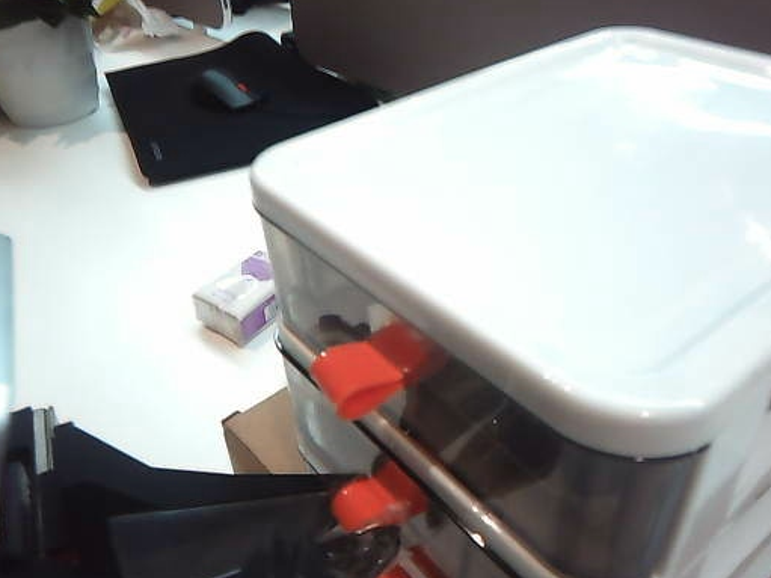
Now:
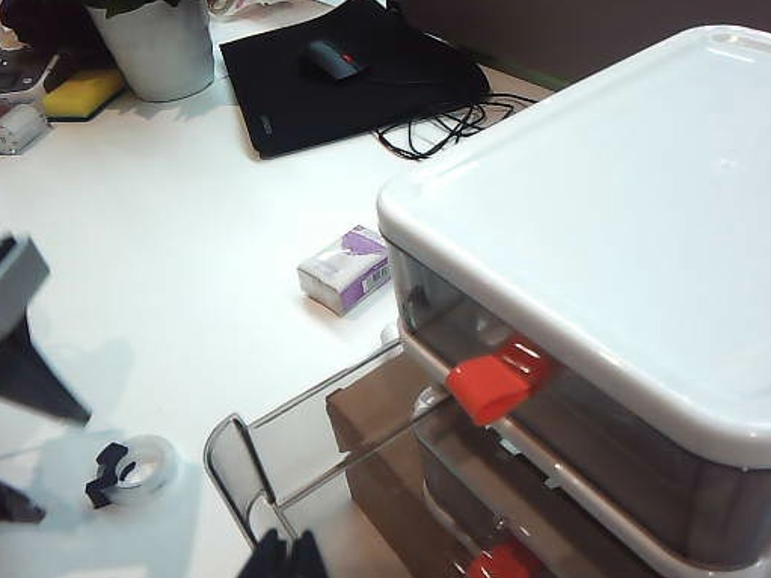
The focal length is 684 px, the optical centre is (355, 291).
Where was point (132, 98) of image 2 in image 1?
[5, 124]
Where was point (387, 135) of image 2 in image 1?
hidden
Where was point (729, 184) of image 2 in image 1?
[657, 163]
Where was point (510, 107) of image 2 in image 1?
hidden
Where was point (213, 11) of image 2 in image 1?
[98, 40]
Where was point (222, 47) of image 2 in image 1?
[108, 75]
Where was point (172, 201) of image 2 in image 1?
[50, 229]
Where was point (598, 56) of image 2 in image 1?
hidden
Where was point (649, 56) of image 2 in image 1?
[560, 52]
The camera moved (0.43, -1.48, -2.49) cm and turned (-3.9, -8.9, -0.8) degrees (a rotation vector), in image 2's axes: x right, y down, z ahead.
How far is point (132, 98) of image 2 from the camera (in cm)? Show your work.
Same point in image 1: (5, 124)
Lens distortion: small
With the camera's turn undone = (5, 124) rotated by (3.9, 8.9, 0.8) degrees = (128, 82)
Shift in y = 82 - 98 = -16 px
Pixels from centre = 82 - 291 = -209 px
Depth = (focal length * move down - pixels from centre * move ahead) / shift = (684 * (-1.48) - (-209) * (-2.49)) / (-16) = (-1012.32 - 520.41) / (-16) = -1532.73 / (-16) = 95.8 cm
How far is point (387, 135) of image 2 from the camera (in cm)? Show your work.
Same point in image 1: hidden, so can't triangulate
Estimated depth ≈ 76.4 cm
